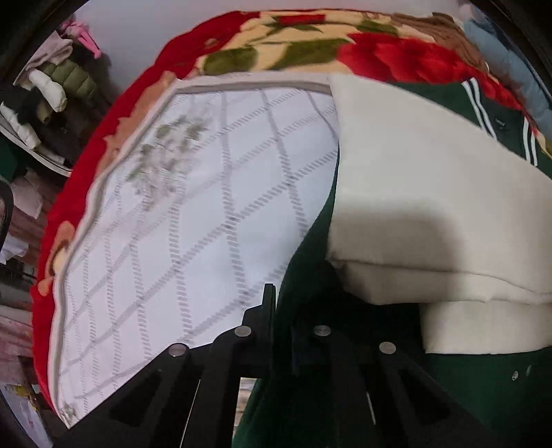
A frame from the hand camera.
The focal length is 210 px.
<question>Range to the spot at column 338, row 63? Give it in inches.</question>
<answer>10.3 in.</answer>
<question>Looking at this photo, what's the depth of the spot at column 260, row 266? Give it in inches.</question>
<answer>6.4 in.</answer>
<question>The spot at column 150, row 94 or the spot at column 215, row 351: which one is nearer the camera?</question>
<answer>The spot at column 215, row 351.</answer>
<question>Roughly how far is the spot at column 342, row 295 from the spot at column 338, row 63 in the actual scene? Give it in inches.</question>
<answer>14.3 in.</answer>
